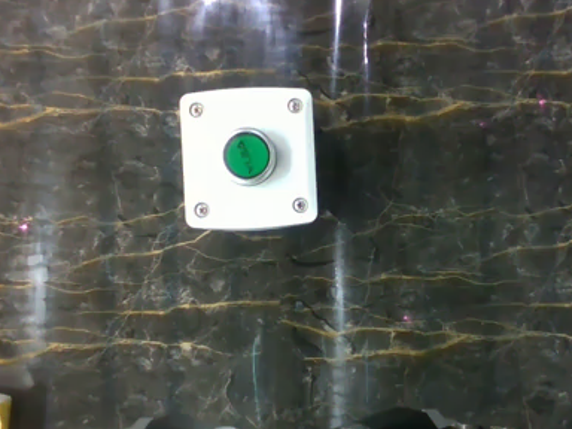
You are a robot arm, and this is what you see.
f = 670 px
The range from the camera to point <294, 55> is 42.4 cm.
The range from the camera to point <286, 27> is 42.5 cm.
The range from the camera to point <483, 97> is 42.2 cm.
